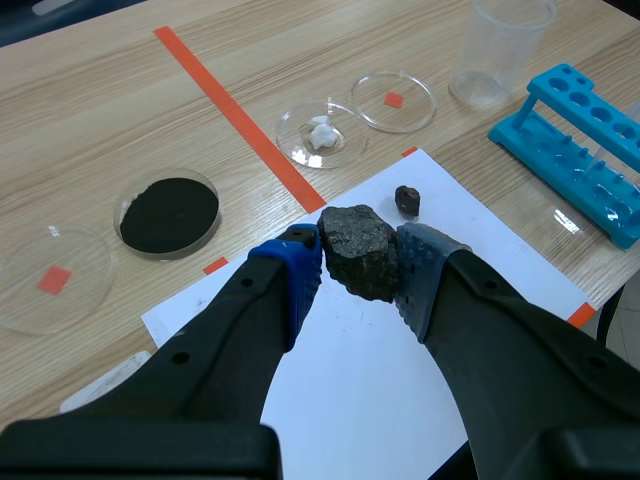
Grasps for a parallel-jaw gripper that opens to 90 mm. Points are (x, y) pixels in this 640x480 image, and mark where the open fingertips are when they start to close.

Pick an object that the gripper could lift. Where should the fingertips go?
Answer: [[380, 196], [429, 214]]

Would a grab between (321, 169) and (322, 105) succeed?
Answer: Yes

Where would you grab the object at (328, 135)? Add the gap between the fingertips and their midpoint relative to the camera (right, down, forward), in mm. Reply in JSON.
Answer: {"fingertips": [[296, 137], [347, 133]], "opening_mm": 50, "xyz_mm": [-1, -109, 383]}

